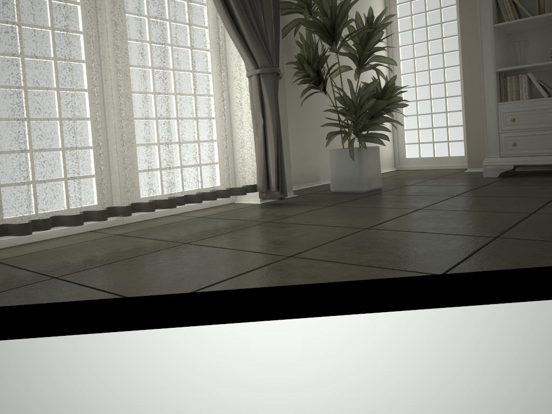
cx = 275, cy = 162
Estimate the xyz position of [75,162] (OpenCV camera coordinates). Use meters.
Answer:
(-0.99, 0.00, 2.36)

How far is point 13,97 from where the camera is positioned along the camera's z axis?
2155 millimetres

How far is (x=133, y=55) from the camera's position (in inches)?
106

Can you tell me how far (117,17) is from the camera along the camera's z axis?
2.65m

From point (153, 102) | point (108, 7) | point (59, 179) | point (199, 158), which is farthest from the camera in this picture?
point (199, 158)

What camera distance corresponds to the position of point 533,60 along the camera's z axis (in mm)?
4404

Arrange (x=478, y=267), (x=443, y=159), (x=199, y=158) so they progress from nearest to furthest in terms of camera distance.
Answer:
(x=478, y=267)
(x=199, y=158)
(x=443, y=159)

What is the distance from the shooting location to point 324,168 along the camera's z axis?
4.74 meters

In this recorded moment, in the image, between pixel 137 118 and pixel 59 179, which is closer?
pixel 59 179

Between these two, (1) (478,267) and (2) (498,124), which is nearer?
(1) (478,267)

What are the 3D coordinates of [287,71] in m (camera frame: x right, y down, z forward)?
(0.11, -0.83, 4.33)

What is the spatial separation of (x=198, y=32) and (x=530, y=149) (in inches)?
115

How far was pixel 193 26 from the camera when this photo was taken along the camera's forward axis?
10.1ft

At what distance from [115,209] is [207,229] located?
53 cm

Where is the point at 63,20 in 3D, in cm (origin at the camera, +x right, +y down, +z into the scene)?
(-104, -69, 234)

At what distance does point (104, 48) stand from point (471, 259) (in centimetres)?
210

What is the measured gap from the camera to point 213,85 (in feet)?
10.4

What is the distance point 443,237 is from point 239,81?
183cm

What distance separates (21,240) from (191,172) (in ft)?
3.27

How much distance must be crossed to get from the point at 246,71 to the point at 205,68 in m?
0.39

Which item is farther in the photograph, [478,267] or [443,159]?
[443,159]

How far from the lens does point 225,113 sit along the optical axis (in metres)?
3.15

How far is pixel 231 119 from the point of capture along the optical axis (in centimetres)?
327
